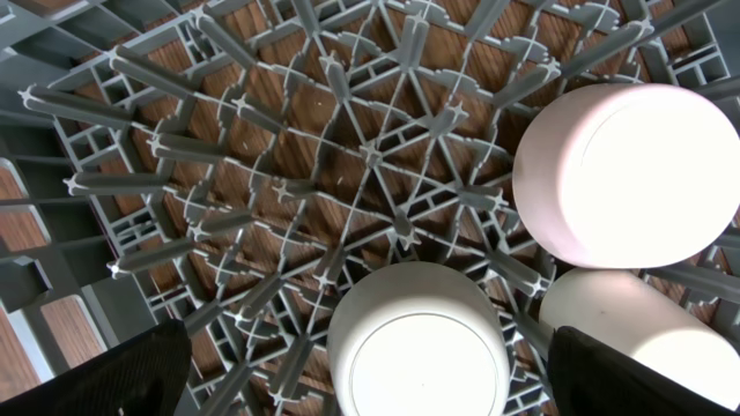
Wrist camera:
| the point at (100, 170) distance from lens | 0.29 meters. |
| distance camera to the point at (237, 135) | 0.29 meters. |
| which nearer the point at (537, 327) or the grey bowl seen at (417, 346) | The grey bowl seen at (417, 346). |
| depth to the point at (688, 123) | 0.19 meters. |
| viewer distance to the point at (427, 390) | 0.20 meters. |
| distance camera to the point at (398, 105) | 0.28 meters. |
